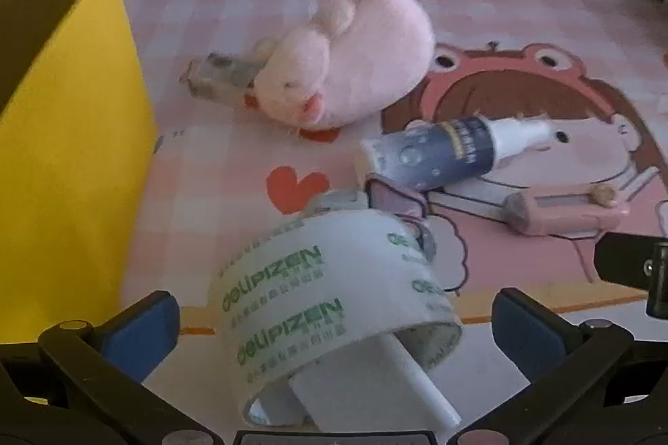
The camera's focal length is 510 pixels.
Hey, how wide's the pink plush pig?
64 mm.
Depth comparison between the pink plush pig and the tape roll @ (322, 284): which is farther?
The pink plush pig.
Please tell me how long the pink plush pig is.
105 mm.
